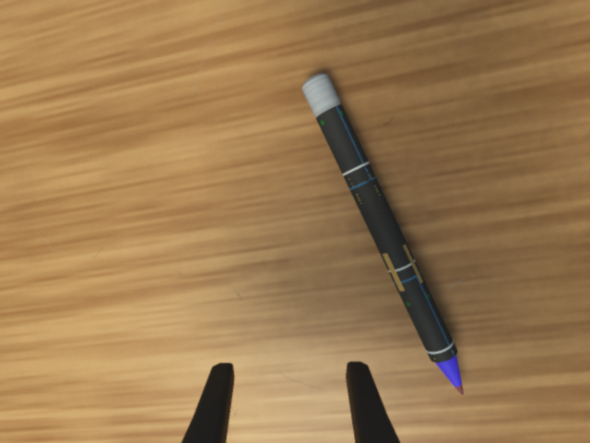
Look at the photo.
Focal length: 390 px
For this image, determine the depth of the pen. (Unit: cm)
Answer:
about 13.0cm
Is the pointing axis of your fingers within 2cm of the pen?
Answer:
nope
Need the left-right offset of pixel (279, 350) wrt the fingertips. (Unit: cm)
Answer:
left: 0.4cm
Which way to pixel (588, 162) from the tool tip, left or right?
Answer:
right
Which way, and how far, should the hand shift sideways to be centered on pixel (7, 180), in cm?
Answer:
left: 11.6cm
